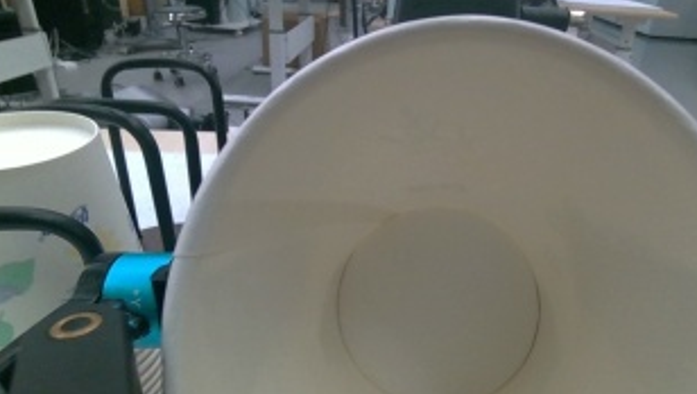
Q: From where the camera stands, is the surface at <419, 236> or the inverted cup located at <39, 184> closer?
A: the surface at <419, 236>
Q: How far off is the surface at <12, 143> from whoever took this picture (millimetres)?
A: 167 millimetres
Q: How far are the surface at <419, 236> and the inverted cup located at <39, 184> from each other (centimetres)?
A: 12.3 centimetres
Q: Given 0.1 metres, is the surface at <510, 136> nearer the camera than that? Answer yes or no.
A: yes
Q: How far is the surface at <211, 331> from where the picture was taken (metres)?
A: 0.076 metres
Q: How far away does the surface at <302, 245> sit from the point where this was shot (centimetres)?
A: 8.5 centimetres
